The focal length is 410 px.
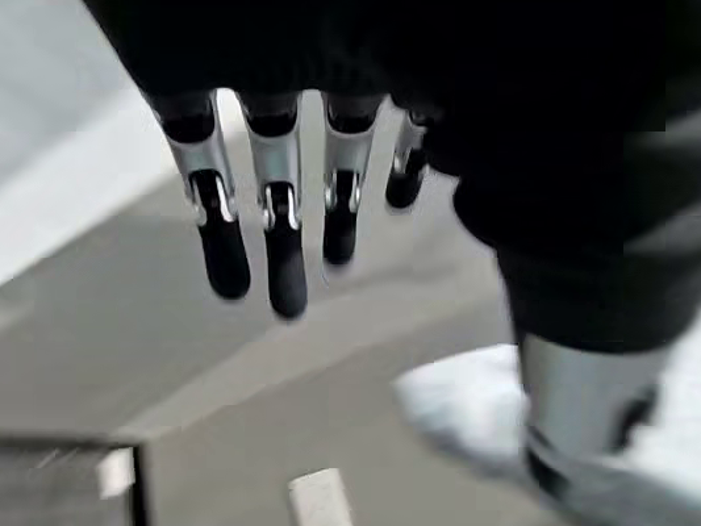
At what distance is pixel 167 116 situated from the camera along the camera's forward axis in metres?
0.101

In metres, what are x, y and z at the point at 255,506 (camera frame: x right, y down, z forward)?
(-0.159, 0.411, 0.655)

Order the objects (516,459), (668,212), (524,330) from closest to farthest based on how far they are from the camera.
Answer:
(668,212) → (524,330) → (516,459)

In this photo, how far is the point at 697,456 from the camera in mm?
206

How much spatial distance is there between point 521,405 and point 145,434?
681 mm

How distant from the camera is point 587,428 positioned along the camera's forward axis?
0.463 ft

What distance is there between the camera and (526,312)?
3.88 inches

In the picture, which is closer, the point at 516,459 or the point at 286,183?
the point at 286,183

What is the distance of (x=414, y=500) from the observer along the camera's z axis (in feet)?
1.898

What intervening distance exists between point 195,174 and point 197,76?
0.185ft

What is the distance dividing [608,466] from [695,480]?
0.226ft

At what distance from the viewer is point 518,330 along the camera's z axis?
0.361ft

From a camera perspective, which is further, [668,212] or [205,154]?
[205,154]

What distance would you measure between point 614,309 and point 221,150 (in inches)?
4.35

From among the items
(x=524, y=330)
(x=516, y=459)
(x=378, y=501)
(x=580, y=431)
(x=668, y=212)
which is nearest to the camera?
(x=668, y=212)

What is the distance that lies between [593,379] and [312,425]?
24.20 inches

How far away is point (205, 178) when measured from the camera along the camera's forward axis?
128 millimetres

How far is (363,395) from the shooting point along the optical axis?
25.72 inches

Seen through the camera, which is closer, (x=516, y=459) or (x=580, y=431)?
(x=580, y=431)

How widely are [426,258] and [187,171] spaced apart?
0.462 meters

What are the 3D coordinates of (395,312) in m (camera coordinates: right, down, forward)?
(0.069, 0.077, 0.635)

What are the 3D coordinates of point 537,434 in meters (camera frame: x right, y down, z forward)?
(0.074, 0.068, 0.161)

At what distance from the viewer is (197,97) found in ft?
0.321
